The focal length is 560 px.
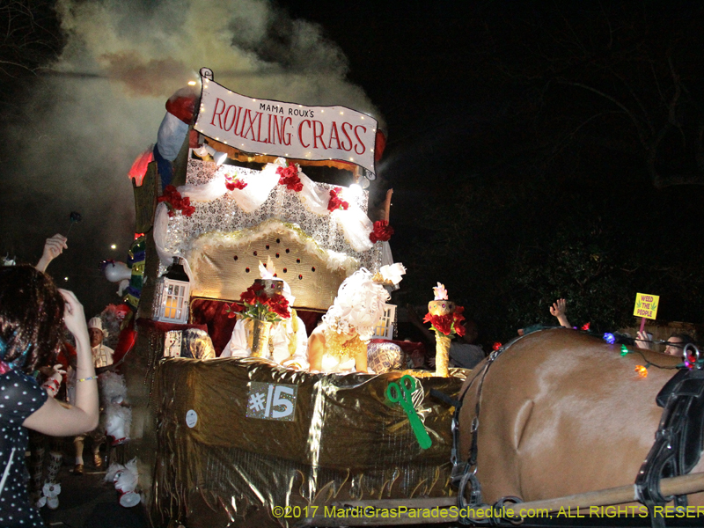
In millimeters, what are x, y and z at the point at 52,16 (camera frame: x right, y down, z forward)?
(-5592, -4623, 10493)

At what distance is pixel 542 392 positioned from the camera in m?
2.94

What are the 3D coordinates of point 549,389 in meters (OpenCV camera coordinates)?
(1.03, 0.65, 2.93)

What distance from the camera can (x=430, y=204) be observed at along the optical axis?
14.4 metres

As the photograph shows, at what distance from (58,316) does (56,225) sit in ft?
67.5

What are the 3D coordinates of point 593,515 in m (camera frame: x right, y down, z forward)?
(1.03, 1.08, 2.41)

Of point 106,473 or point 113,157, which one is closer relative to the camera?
point 106,473

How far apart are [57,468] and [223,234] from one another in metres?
3.44

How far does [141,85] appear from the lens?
11.3 metres

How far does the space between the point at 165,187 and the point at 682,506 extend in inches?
278

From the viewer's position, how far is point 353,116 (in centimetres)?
814

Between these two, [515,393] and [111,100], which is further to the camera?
[111,100]

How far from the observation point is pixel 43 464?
627 centimetres

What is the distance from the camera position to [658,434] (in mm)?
2291

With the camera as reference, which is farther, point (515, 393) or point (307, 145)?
point (307, 145)

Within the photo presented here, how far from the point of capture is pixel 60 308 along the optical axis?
2131 millimetres

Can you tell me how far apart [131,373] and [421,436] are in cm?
434

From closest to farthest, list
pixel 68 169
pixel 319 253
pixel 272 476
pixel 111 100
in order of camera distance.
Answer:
pixel 272 476
pixel 319 253
pixel 111 100
pixel 68 169

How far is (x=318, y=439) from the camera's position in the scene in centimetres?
477

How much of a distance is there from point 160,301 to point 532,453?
5153 mm

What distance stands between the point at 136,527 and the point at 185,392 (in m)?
1.62

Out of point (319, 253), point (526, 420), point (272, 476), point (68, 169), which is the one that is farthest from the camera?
point (68, 169)

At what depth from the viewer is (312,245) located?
8.23m
